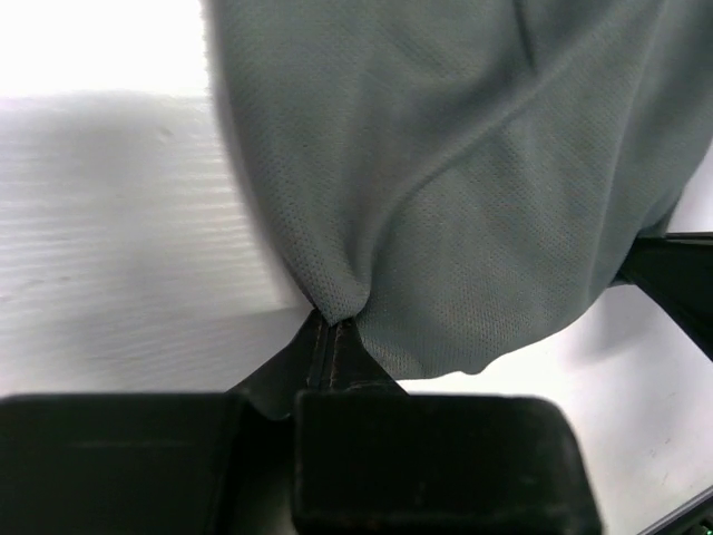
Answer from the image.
Query: which is nearer, point (41, 127) or point (266, 240)
Result: Point (41, 127)
Query: How far away does point (363, 311) sit from the point where this was shot?
Result: 14.5cm
Query: Length of the straight line joining point (363, 311) and point (612, 101)?
Result: 11.3cm
Query: From where this photo was taken, how far away is point (279, 235)?
Result: 12.5cm
Query: Point (108, 151) — depth?
Result: 10.7cm
Query: Where along the depth axis is point (612, 101), counting from the camera?
Result: 15.1cm
Query: Work out how far point (41, 127) is from point (266, 240).
Result: 6.2cm
